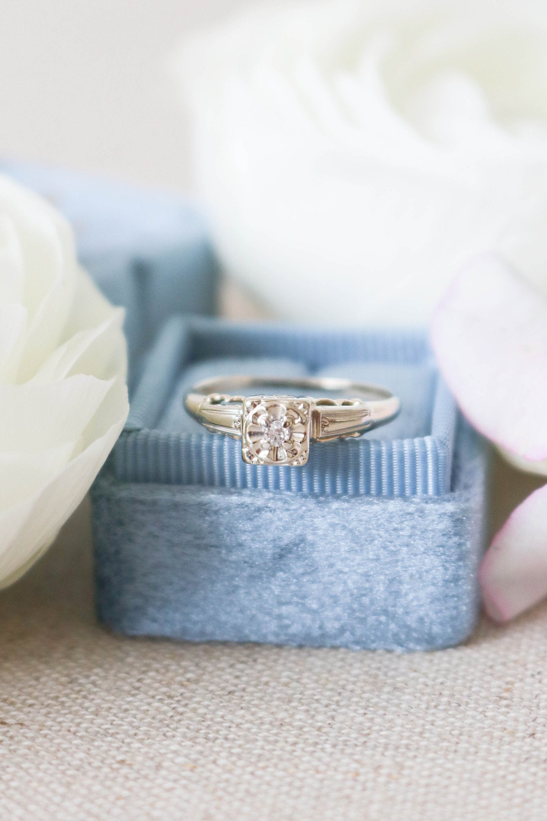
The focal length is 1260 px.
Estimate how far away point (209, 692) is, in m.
0.121
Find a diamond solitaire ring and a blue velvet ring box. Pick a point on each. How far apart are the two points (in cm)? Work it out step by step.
Diamond solitaire ring: pixel (288, 414), depth ≈ 12.0 cm
Blue velvet ring box: pixel (293, 522), depth ≈ 12.3 cm
Difference across the image ≈ 1.1 cm
Depth difference = 12.3 − 12.0 = 0.3 cm
Distance = √(difference across the image² + depth difference²) = √(1.1² + 0.3²) = 1.1 cm
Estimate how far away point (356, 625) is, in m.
0.126
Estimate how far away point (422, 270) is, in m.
0.154
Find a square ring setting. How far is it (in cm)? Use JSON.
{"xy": [275, 430], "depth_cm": 12.0}
